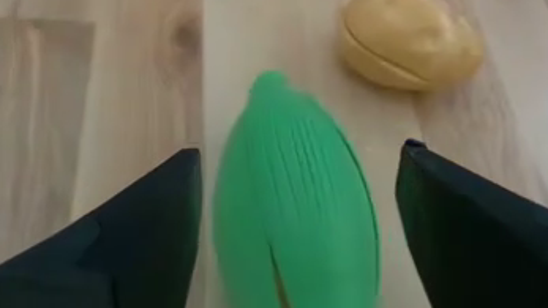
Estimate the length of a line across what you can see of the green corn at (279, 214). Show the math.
True size ≈ 4.5 cm
Edges: (213, 214), (375, 214)
Size in pixels = 375 - 213 = 162 px
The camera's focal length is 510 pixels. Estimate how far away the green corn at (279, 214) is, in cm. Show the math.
Depth = focal length × true size / size in pixels = 510 × 4.5 / 162 = 14.2 cm
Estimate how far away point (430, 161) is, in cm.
9.6
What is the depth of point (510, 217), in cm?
7.1
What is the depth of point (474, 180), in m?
0.086
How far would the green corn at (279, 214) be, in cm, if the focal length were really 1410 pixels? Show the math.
Depth = focal length × true size / size in pixels = 1410 × 4.5 / 162 = 39.2 cm
